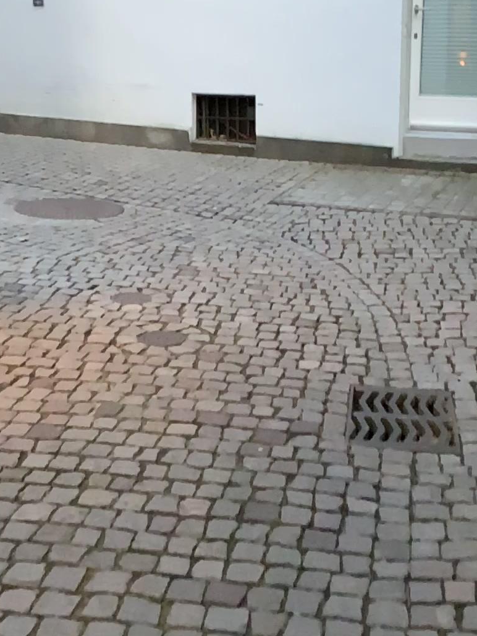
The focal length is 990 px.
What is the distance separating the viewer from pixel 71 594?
2.44 m

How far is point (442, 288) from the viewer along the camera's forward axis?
4901 millimetres

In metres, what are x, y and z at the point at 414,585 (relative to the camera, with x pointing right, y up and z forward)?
(0.44, -0.67, 2.49)

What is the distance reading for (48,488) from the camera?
296cm

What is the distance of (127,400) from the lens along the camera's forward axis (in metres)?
3.61

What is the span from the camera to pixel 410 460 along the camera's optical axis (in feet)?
10.5

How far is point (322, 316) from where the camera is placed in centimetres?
455

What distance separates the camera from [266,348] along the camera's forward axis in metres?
4.16

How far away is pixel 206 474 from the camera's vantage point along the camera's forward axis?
3077 mm

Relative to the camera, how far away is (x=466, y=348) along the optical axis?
4155 mm
